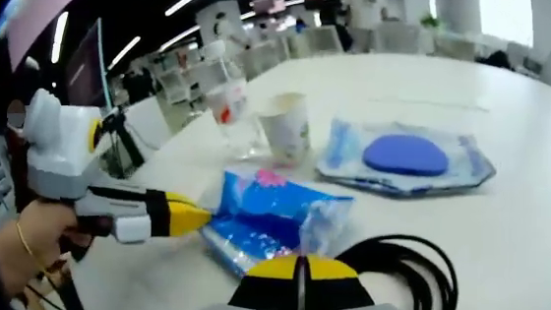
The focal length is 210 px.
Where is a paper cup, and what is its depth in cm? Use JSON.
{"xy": [282, 115], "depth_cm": 22.4}
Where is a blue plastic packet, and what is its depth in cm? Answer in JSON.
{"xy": [270, 217], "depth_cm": 17.1}
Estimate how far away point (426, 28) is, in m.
2.280
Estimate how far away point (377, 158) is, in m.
0.235
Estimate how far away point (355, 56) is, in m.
0.815
